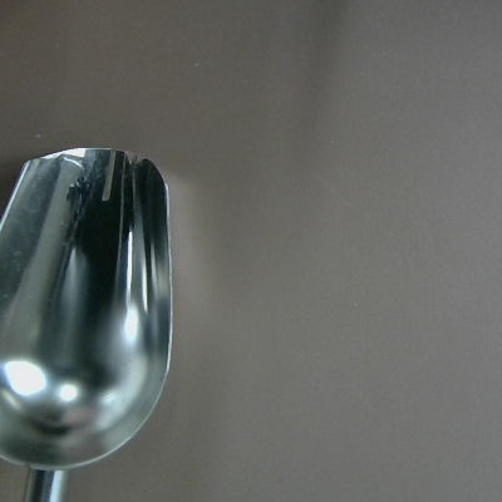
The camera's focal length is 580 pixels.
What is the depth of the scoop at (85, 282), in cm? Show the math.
Real span ≈ 14.6 cm
Opposite edges: (25, 465), (128, 155)
Span in pixels = √((128 − 25)² + (465 − 155)²) = 327 px
Depth = focal length × real span / span in pixels = 580 × 14.6 / 327 = 25.9 cm
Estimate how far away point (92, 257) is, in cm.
27.5
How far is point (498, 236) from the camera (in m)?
0.304
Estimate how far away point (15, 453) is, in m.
0.255
